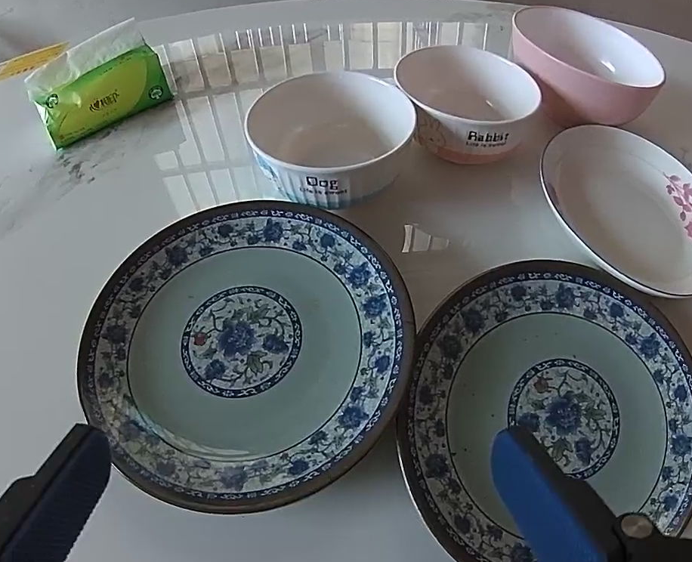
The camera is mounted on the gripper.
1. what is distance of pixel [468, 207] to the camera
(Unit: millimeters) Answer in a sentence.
Pixel [468, 207] has a depth from the camera of 334 millimeters.
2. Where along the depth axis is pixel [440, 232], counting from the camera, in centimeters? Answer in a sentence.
The camera is separated from pixel [440, 232] by 32 centimeters.
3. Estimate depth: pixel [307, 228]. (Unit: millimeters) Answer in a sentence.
In this image, the depth of pixel [307, 228] is roughly 298 millimeters.
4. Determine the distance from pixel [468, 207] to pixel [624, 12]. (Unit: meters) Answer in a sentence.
Going straight from pixel [468, 207] to pixel [624, 12] covers 1.34 meters.
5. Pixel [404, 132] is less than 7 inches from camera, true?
no
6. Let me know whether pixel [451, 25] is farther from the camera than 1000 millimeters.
no
